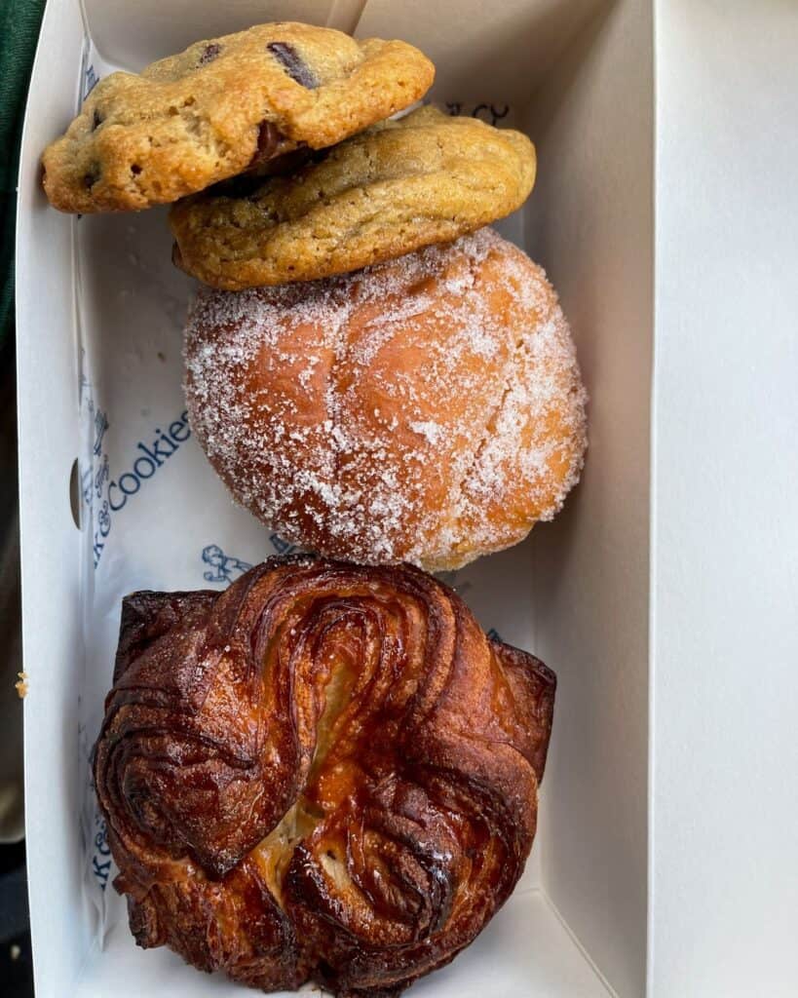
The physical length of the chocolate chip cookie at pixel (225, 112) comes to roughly 3.3 inches.
